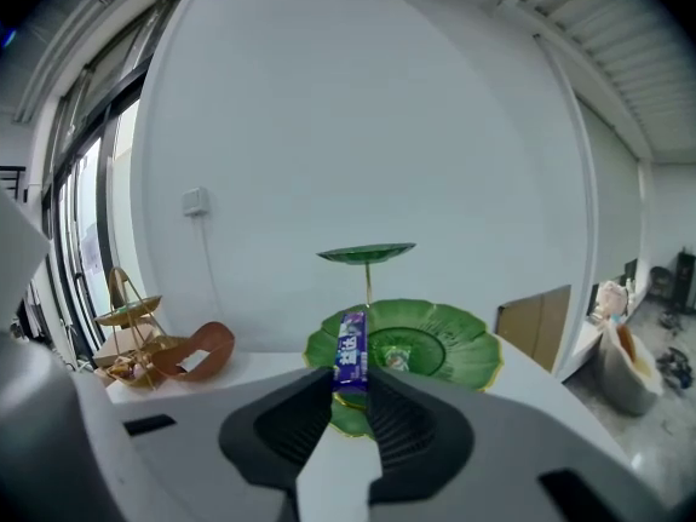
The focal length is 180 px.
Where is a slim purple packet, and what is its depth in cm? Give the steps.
Pixel: (351, 363)
Edges: (337, 351), (367, 353)
Span in pixels = √((367 - 337)² + (353 - 351)²) = 30 px
Actual span ≈ 2.0 cm
Depth = focal length × actual span / span in pixels = 180 × 2.0 / 30 = 12.0 cm
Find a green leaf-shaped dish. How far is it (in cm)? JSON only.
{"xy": [450, 344], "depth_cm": 18.5}
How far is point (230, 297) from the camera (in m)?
0.567
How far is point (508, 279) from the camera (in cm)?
61.0
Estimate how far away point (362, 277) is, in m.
0.572
